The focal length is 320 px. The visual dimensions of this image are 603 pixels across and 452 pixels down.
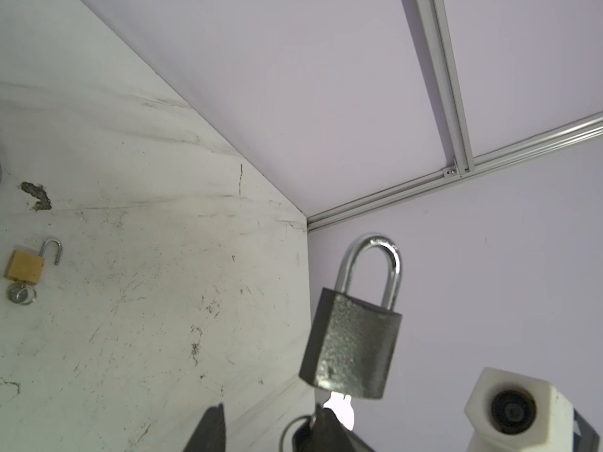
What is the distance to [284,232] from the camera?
0.753 meters

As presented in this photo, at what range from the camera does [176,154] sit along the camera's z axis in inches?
19.75

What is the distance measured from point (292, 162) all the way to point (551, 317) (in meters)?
0.557

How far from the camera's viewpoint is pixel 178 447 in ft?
1.203

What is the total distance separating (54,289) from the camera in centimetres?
29.7

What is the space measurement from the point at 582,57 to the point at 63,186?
0.771 m

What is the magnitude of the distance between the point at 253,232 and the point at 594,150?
668 millimetres

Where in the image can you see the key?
[340,406]

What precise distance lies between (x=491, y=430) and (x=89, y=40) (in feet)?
1.792

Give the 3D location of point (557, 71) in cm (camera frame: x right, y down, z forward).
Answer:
(42.1, -23.8, 59.2)

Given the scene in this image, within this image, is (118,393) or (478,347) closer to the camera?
(118,393)

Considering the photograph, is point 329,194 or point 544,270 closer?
point 544,270

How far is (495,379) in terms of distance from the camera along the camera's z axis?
16.8 centimetres

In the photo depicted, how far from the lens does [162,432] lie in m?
0.355

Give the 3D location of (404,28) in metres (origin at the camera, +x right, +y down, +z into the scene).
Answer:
(0.151, -0.276, 0.519)

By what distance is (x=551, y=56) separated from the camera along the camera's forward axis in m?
0.568

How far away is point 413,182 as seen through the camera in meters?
0.820

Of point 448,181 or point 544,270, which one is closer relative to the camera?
point 544,270
